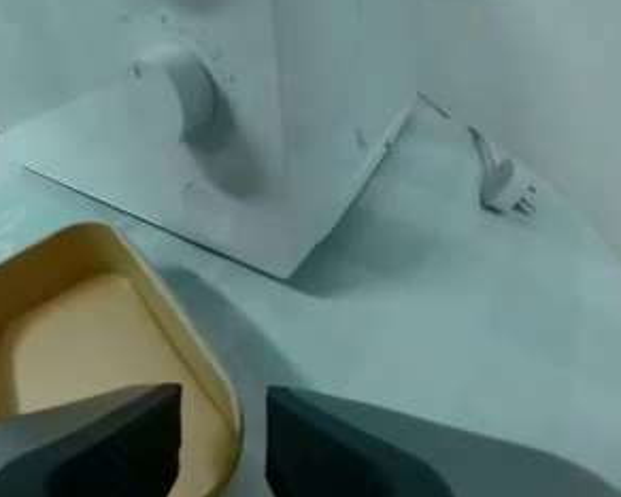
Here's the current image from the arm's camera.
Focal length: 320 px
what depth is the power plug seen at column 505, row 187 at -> 8.7 in
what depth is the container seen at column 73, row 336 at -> 5.7 in
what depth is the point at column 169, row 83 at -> 3.9 in
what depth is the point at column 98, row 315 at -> 6.2 in
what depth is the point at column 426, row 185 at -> 10.2 in
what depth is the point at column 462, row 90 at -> 15.0 in
